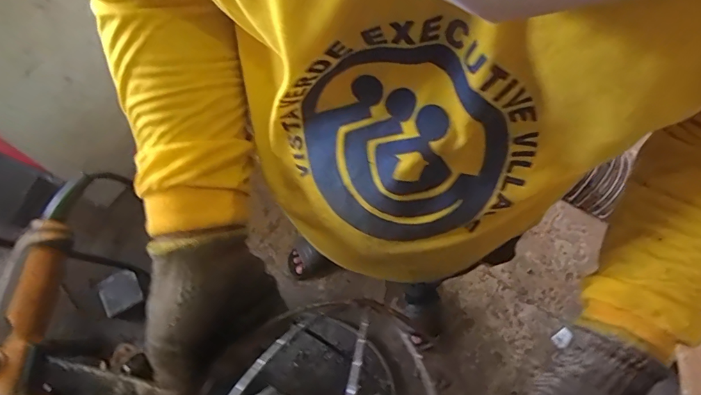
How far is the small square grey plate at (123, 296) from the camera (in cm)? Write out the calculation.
Endpoints: (100, 301), (139, 283)
Actual span ~ 11.1 cm
Apparent span = sqrt((139 - 100)**2 + (301 - 283)**2) = 43 px
Focal length ~ 430 px
Distance = focal length * actual span / apparent span = 430 * 11.1 / 43 = 111.0 cm
